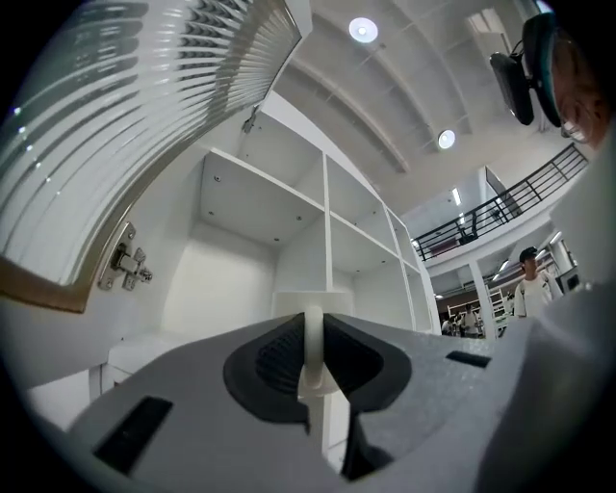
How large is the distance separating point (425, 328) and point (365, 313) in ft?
1.10

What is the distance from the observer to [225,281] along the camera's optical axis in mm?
348

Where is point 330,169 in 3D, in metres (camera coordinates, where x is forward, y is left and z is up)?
(0.540, -0.085, 0.302)

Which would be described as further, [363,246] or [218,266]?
[363,246]

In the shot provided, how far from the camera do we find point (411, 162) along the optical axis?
11.416ft

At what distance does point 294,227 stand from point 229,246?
19.7 centimetres

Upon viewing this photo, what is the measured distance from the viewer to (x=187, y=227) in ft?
0.90

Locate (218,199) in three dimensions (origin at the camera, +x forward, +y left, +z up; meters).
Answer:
(0.297, 0.209, 0.106)

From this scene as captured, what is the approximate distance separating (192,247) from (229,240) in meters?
0.10

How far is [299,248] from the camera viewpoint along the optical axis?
0.36 meters

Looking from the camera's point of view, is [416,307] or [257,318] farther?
[416,307]

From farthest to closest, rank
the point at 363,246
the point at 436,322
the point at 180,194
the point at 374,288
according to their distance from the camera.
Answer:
the point at 436,322, the point at 374,288, the point at 363,246, the point at 180,194

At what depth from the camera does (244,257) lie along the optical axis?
0.41 metres

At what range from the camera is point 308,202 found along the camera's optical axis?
0.997 feet

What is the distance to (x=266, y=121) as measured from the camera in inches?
15.17

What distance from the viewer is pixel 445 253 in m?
2.93

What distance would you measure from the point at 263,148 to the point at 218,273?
458 millimetres

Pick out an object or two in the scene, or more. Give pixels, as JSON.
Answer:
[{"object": "cup", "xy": [313, 348]}]
